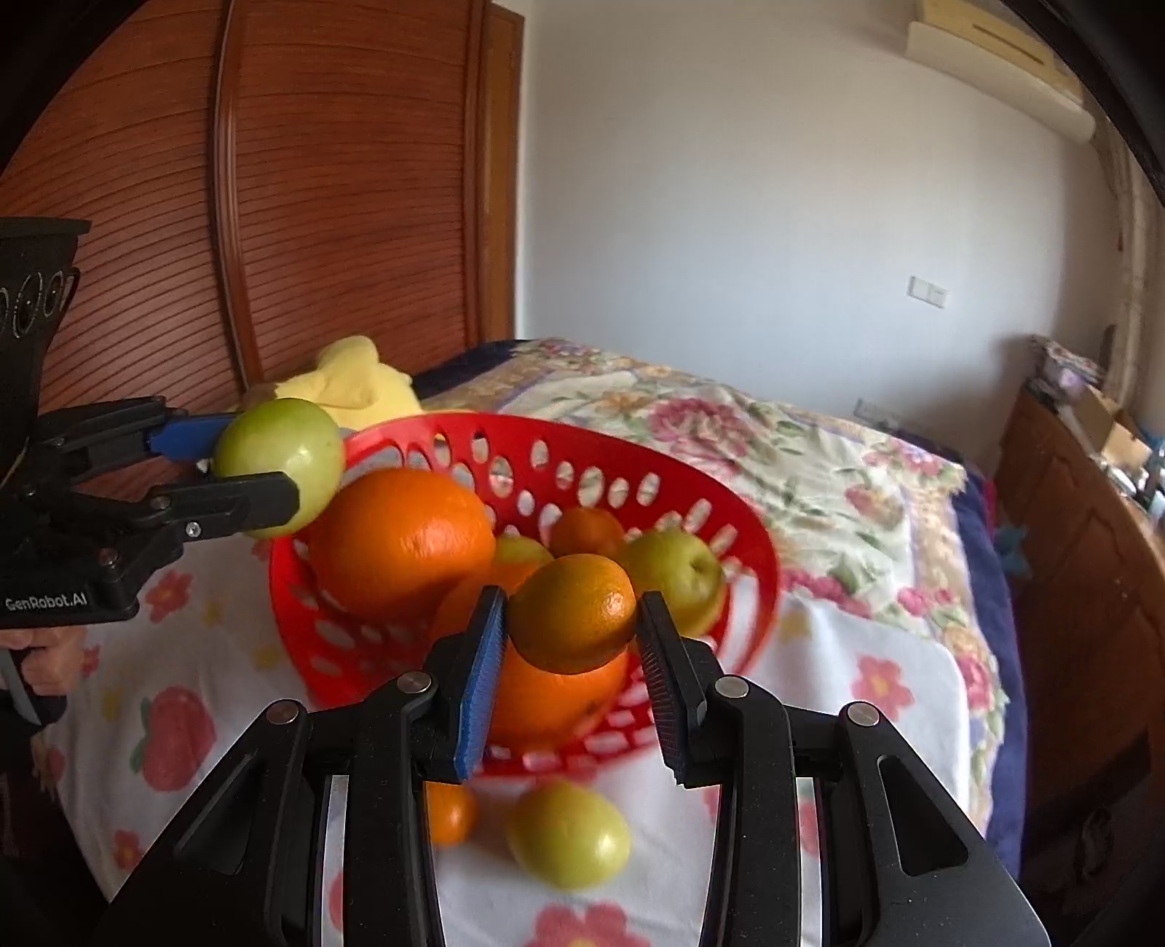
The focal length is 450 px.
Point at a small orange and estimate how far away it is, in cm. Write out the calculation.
Pixel: (584, 527)
Edges: (549, 532), (625, 532)
Size in the image = 625 - 549 = 76 px
Real size ~ 4.5 cm
Distance = focal length * real size / size in the image = 450 * 4.5 / 76 = 26.6 cm
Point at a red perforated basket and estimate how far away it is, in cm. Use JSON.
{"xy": [531, 468], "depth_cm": 31.0}
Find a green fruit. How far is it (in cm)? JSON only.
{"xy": [289, 435], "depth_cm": 13.0}
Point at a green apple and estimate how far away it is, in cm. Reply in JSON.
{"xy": [673, 564], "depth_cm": 18.6}
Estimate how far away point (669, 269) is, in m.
1.87
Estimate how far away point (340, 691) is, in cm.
14.8
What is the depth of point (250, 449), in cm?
12.2
